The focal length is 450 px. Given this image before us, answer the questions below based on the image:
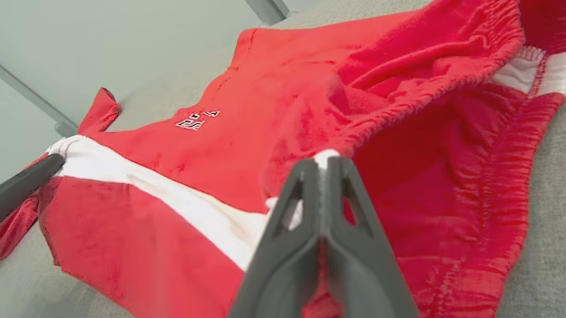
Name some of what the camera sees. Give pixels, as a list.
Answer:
- garment [417,110]

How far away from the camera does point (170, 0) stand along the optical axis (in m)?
0.884

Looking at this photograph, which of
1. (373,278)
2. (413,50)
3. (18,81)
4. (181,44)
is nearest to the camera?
(373,278)

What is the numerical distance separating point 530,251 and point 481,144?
0.153 ft

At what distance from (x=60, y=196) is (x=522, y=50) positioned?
28.5 centimetres

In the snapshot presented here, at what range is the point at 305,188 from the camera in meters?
0.093

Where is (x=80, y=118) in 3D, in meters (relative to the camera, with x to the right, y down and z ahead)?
(-0.615, -0.125, 1.393)

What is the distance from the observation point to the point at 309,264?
0.079m

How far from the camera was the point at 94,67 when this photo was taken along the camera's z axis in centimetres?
115.0

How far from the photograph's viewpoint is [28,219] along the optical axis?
50.0cm

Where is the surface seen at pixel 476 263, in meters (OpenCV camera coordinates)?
(0.068, 0.036, 0.155)

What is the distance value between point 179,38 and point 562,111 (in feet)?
2.907

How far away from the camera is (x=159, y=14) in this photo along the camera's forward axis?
92.7cm

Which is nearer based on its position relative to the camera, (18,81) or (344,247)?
(344,247)

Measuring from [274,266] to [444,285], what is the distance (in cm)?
9.8

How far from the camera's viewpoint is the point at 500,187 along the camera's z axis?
0.167 meters

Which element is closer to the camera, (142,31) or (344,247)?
(344,247)

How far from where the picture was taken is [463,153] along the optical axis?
0.592ft
